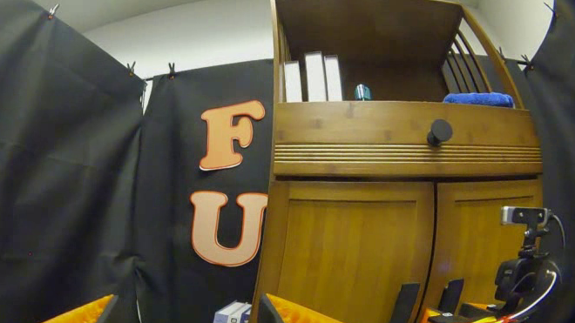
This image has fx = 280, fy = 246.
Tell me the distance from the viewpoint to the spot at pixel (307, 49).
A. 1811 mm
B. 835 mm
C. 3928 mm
B. 835 mm

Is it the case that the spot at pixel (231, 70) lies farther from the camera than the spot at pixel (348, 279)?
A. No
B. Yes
B. Yes

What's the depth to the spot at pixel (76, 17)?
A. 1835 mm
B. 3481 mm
A. 1835 mm

